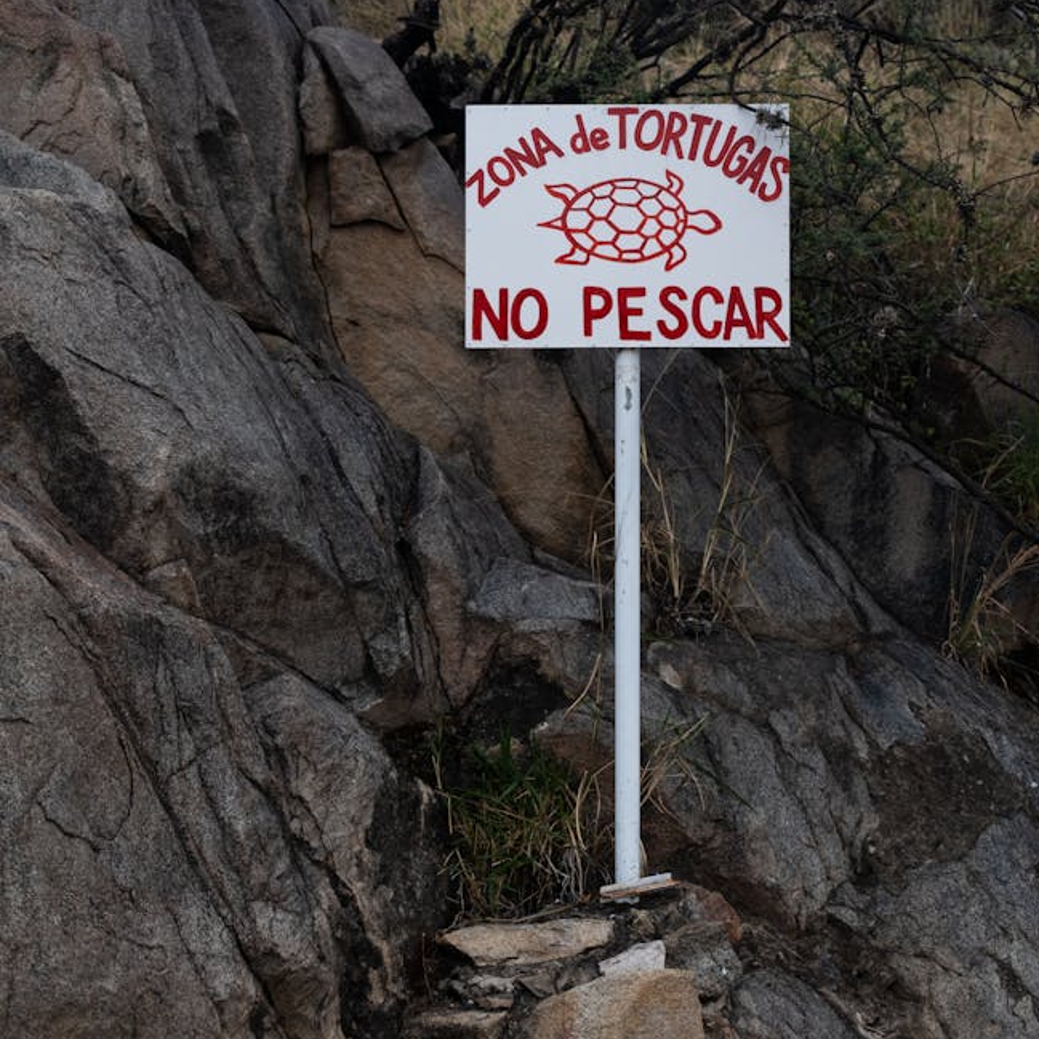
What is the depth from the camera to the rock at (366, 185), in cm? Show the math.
Opposite edges: (354, 148), (354, 226)
True size across the view: about 26.3 cm
Size in the image = 226 - 148 = 78 px
Focal length: about 1740 px
Distance from the camera = focal length * true size / size in the image = 1740 * 26.3 / 78 = 586.7 cm
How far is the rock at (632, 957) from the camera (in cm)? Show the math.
Opposite edges: (599, 965), (665, 954)
True size across the view: about 16.8 cm
Size in the image = sqrt((665 - 599)^2 + (965 - 954)^2) = 67 px
Distance from the camera = focal length * true size / size in the image = 1740 * 16.8 / 67 = 436.3 cm
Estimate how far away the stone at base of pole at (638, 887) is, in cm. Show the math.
Opposite edges: (599, 898), (676, 881)
True size across the view: about 20.8 cm
Size in the image = sqrt((676 - 599)^2 + (898 - 881)^2) = 79 px
Distance from the camera = focal length * true size / size in the image = 1740 * 20.8 / 79 = 458.1 cm
